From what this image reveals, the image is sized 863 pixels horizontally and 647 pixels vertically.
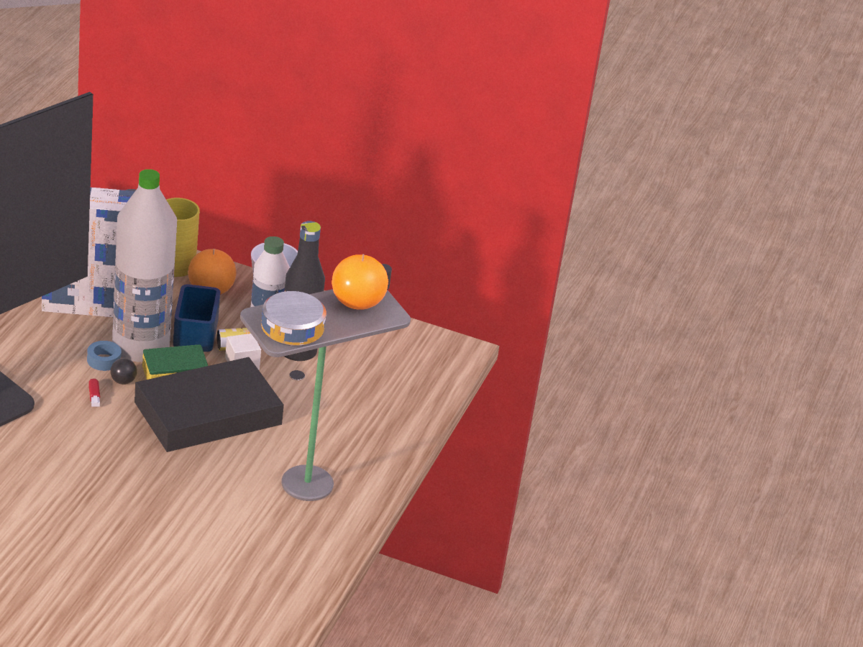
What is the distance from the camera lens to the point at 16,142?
9.919ft

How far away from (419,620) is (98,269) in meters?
1.072

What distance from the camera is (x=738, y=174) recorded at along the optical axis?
5.510 metres

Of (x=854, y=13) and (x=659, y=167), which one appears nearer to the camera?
(x=659, y=167)

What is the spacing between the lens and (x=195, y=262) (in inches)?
136.22

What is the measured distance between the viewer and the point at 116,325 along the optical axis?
331.4 centimetres

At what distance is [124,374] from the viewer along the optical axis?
325.8 centimetres

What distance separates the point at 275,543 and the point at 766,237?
252.4 cm

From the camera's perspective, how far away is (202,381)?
324.8cm

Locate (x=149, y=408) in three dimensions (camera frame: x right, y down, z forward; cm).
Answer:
(-41.3, 12.5, 319.8)

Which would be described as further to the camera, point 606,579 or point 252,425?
point 606,579

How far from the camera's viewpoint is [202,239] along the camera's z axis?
12.968 ft

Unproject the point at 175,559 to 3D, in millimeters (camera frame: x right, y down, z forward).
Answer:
(-351, 323, 2988)

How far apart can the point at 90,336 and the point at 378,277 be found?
620 millimetres

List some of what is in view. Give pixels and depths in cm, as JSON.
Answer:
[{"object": "cube", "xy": [243, 349], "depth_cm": 332.0}, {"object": "can", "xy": [293, 318], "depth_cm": 289.7}]

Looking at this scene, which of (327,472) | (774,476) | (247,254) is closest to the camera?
(327,472)

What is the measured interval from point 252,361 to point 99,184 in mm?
782

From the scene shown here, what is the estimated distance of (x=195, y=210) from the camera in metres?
3.506
